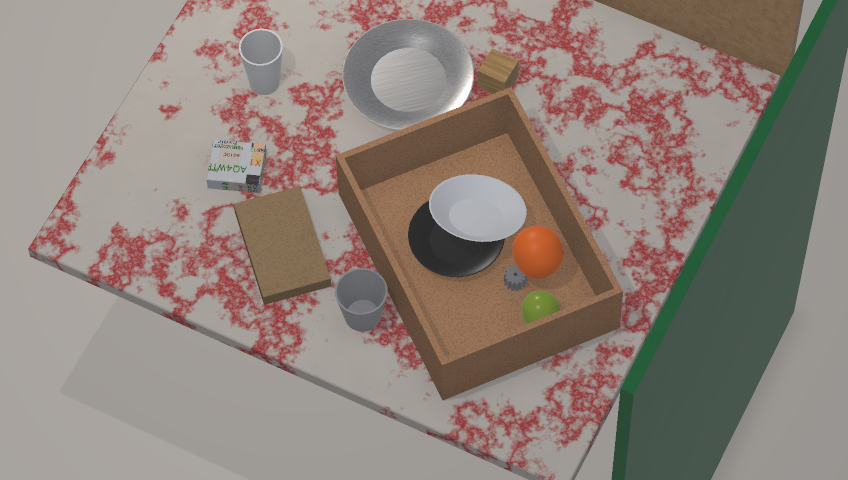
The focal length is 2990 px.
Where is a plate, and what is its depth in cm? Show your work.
Position in the image: (477, 208)
Opposite edges: (429, 208), (525, 208)
Apparent size = 525 - 429 = 96 px
Physical size ≈ 15.1 cm
Depth = focal length × physical size / apparent size = 2990 × 15.1 / 96 = 470.3 cm
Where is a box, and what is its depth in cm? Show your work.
Position in the image: (236, 166)
Opposite edges: (209, 163), (263, 168)
Apparent size = √((263 - 209)² + (168 - 163)²) = 54 px
Physical size ≈ 8.6 cm
Depth = focal length × physical size / apparent size = 2990 × 8.6 / 54 = 476.2 cm
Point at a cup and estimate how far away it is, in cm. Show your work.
Position in the image: (262, 60)
Opposite edges: (261, 29), (261, 94)
Apparent size = 94 - 29 = 65 px
Physical size ≈ 10.9 cm
Depth = focal length × physical size / apparent size = 2990 × 10.9 / 65 = 501.4 cm
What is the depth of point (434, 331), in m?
4.62
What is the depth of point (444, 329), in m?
4.62
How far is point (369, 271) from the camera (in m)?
4.58
